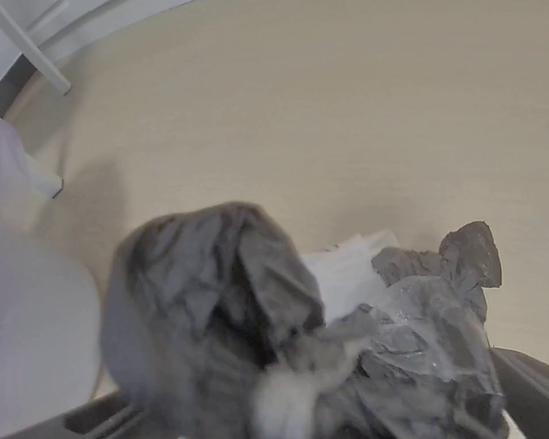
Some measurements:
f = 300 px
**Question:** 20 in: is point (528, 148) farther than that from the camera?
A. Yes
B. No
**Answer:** B. No

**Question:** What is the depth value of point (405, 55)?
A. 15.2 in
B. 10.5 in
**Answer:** B. 10.5 in

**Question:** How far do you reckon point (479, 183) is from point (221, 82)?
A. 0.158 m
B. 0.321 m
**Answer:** B. 0.321 m

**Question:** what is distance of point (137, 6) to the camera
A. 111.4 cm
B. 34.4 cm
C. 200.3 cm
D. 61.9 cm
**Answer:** D. 61.9 cm

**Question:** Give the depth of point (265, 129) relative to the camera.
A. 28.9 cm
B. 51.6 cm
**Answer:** A. 28.9 cm

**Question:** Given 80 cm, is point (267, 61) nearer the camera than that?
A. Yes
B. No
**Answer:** A. Yes

